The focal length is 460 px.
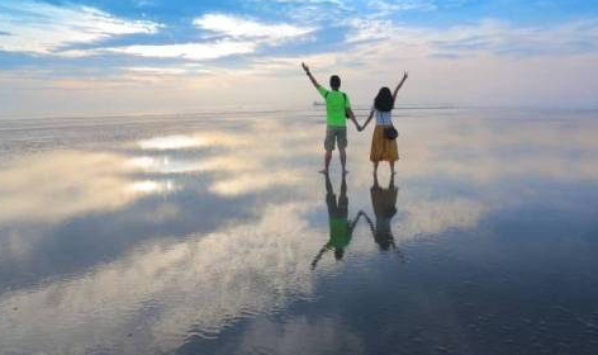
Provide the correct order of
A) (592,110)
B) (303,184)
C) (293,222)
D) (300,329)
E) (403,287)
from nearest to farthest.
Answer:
(300,329) < (403,287) < (293,222) < (303,184) < (592,110)

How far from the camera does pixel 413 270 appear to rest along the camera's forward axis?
17.0 ft

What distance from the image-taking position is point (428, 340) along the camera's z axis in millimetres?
3613

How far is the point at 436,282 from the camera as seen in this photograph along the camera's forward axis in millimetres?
4814

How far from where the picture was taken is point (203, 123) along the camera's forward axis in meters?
39.7

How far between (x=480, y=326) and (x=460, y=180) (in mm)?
7366

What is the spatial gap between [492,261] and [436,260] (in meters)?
0.64

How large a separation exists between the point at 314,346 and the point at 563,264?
338 centimetres

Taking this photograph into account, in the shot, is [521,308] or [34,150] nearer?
[521,308]

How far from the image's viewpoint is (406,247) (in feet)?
19.8

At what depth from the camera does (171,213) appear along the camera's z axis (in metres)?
8.36

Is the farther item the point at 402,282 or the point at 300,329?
the point at 402,282

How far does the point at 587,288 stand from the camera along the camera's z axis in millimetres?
4512

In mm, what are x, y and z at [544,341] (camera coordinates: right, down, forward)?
(1934, 1293, 3528)

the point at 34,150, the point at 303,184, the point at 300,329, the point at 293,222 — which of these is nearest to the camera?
the point at 300,329

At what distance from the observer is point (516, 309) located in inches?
161

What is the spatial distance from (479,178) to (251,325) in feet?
28.0

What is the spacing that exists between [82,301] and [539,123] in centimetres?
3153

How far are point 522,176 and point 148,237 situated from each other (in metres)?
8.80

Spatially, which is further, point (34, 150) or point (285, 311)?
point (34, 150)

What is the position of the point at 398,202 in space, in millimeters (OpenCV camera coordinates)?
(1921, 477, 8797)

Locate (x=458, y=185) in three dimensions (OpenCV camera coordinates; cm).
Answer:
(355, 18, 1015)

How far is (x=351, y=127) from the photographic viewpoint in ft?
110
